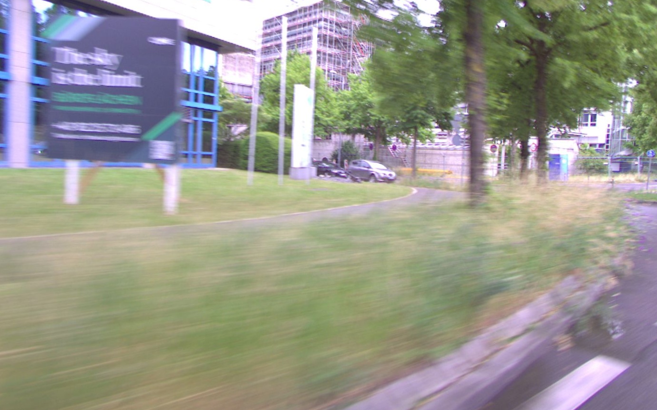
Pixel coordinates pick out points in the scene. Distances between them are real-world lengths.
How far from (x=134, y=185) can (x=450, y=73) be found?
1001 cm

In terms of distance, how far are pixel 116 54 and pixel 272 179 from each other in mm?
11519

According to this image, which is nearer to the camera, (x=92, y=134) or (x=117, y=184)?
(x=92, y=134)

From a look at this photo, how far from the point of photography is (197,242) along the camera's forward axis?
17.0ft

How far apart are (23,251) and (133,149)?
6571mm

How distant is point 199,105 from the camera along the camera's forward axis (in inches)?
994

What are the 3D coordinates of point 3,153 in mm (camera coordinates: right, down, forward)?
(-12095, -1881, 17743)

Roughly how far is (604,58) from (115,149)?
44.5 ft

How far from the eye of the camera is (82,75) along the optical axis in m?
10.1

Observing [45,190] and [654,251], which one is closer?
[654,251]

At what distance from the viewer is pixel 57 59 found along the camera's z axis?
10.1 metres

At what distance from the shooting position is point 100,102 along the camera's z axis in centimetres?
1006

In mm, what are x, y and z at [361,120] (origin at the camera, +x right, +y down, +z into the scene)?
(3248, -7957, 45671)

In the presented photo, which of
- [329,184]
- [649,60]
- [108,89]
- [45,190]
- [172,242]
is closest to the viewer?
[172,242]

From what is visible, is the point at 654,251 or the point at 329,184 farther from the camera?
the point at 329,184

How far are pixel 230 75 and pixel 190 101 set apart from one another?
48.8m

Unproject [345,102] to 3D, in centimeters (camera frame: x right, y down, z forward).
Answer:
(153, -892, 4213)

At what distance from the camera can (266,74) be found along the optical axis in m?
37.2

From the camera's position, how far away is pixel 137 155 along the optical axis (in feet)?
33.2

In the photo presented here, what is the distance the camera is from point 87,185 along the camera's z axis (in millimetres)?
12921

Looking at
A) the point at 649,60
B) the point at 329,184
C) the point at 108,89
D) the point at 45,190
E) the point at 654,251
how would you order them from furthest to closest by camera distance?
the point at 329,184, the point at 649,60, the point at 45,190, the point at 108,89, the point at 654,251

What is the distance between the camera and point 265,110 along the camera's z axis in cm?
3684

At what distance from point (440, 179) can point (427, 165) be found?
42.8 metres
